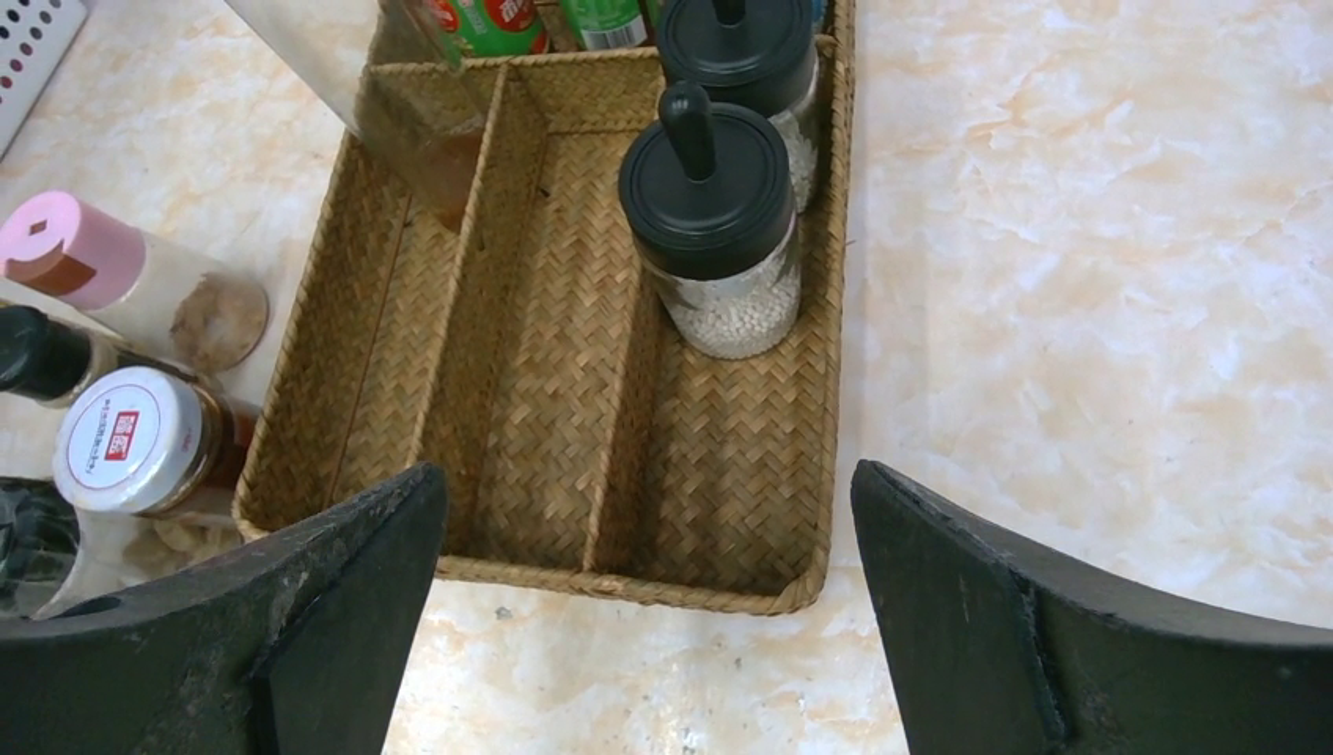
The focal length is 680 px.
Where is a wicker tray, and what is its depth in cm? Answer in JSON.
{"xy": [483, 357], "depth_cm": 33.8}
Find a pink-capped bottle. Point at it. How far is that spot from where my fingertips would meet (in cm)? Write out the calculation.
Where the fingertips would meet: at (648, 476), depth ≈ 14.9 cm
Pink-capped bottle: at (159, 291), depth ≈ 34.3 cm
Forward = object depth − fingertip depth = 34.3 − 14.9 = 19.4 cm
Right of the fingertips ≈ -25.5 cm
Down from the fingertips ≈ -6.7 cm
Distance = √(forward² + right² + down²) = √(19.4² + (-25.5)² + (-6.7)²) = 32.7 cm
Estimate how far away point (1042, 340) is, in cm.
30.7
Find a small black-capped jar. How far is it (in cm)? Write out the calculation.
Pixel: (706, 181)
Edge pixels: (632, 233), (795, 206)
Apparent size = √((795 − 632)² + (233 − 206)²) = 165 px
Physical size ≈ 5.8 cm
Distance from the camera = focal length × physical size ÷ apparent size = 680 × 5.8 ÷ 165 = 23.9 cm
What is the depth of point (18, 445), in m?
0.410
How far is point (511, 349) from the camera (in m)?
0.359
